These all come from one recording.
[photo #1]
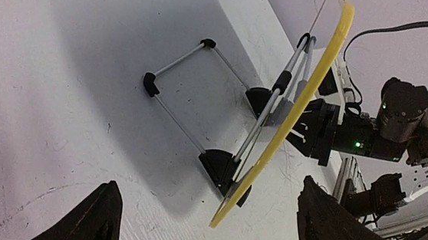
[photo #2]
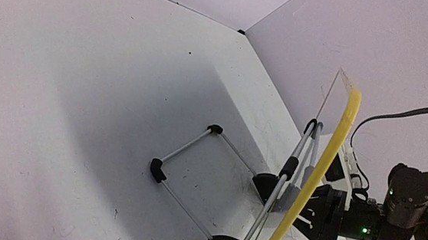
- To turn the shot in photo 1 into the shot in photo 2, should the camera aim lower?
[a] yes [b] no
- b
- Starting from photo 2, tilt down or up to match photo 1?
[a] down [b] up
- a
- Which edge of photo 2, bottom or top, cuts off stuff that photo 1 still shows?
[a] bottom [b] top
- a
